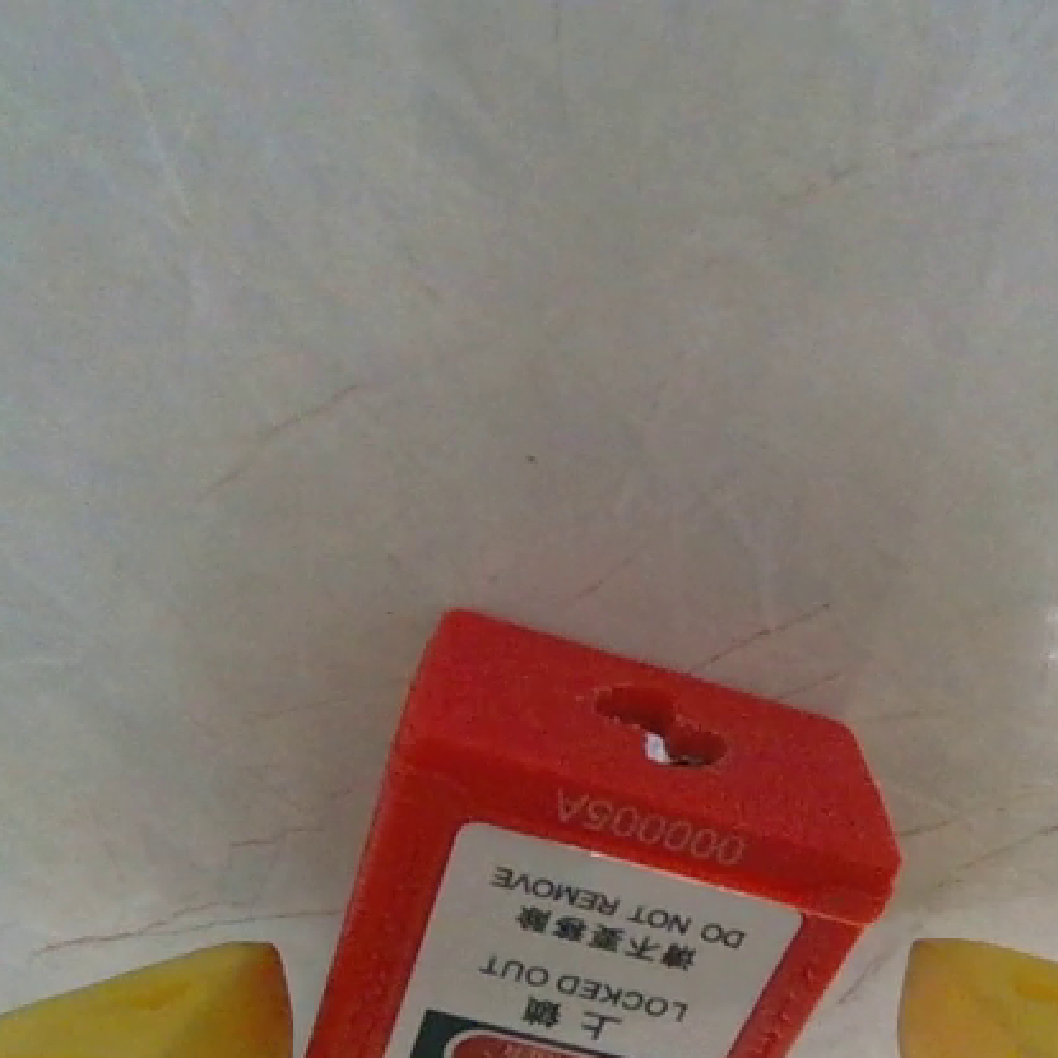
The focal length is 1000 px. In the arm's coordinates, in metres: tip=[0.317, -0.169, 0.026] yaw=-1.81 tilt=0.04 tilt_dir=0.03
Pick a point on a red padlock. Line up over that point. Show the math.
Red padlock: pixel (613, 957)
Going straight down, the gripper lands at: (593, 993)
Error right in the picture ≈ 0.002 m
Error up in the picture ≈ 0.014 m
Picture right, in the arm's axes = (cos(yaw), sin(yaw)) = (cos(-1.81), sin(-1.81)) = (-0.237, -0.972)
Picture up, in the arm's axes = (-sin(yaw), cos(yaw)) = (0.972, -0.237)
Move = error right × picture right + error up × picture up = 0.002 × (-0.237, -0.972) + 0.014 × (0.972, -0.237) = (0.013, -0.005) m
Goal = tip + move = (0.317, -0.169) + (0.013, -0.005) = (0.330, -0.174) m
Distance to move = √(0.013² + (-0.005)²) = 0.014 m
Lined up to begin with (within 0.02 m)? 0.014 < 0.02, so yes
